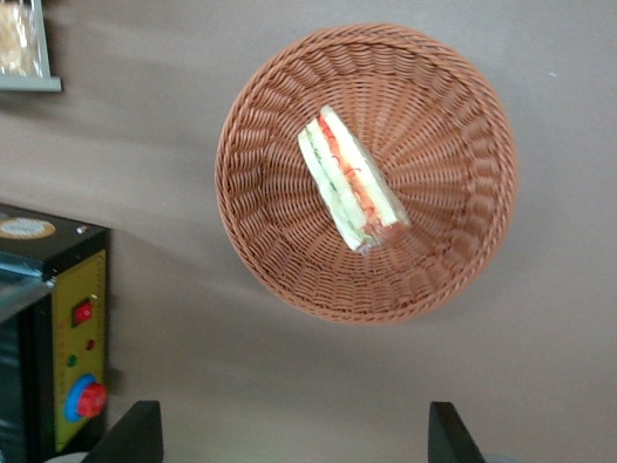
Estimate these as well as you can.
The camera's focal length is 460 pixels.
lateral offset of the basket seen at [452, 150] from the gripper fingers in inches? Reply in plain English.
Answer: From here, 5.3 inches to the right.
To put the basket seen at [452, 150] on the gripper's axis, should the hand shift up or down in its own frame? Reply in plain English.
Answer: Shift up.
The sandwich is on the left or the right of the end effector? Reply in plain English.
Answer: Going by the photo, right.
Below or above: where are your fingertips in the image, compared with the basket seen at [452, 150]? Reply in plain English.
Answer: The fingertips appear below the basket seen at [452, 150] in the image.
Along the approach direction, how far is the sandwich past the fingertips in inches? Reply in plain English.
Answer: The sandwich is 9.9 inches ahead.
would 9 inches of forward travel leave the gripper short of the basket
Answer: yes
